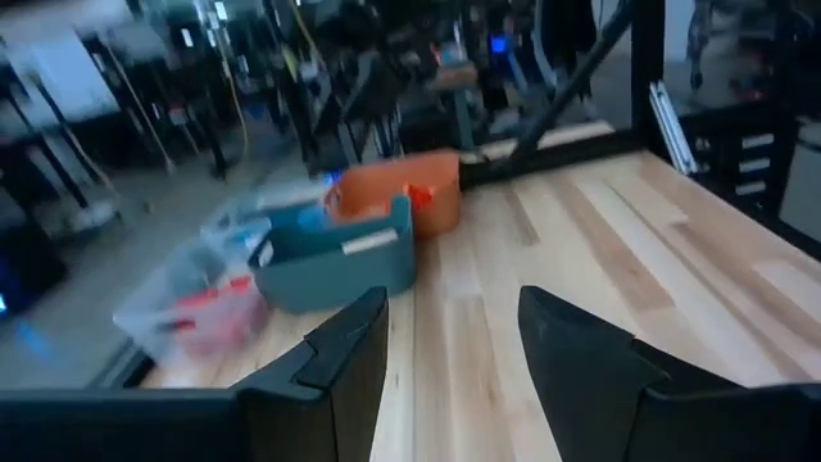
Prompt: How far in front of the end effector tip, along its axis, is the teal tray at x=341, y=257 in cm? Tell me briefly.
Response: Around 33.5 cm to go.

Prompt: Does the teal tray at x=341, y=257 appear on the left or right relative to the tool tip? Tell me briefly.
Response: For the teal tray at x=341, y=257, it's left.

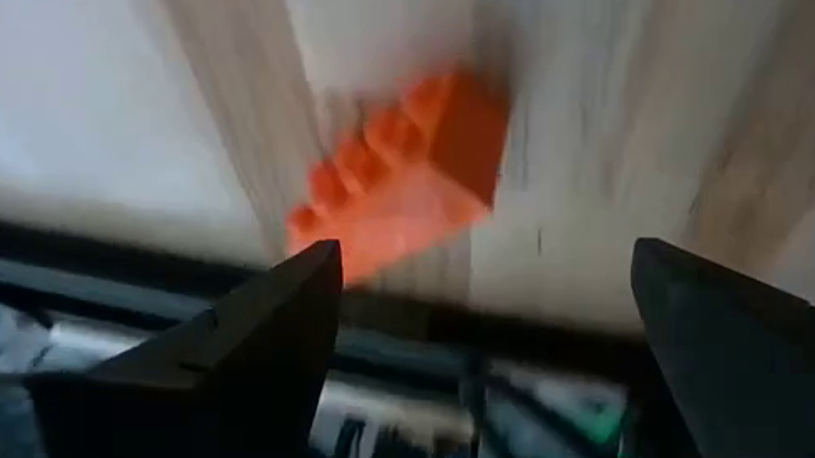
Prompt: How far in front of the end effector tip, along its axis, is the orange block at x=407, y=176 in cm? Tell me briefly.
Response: Around 2.0 cm to go.

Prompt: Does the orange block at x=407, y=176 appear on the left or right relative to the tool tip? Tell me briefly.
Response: For the orange block at x=407, y=176, it's left.

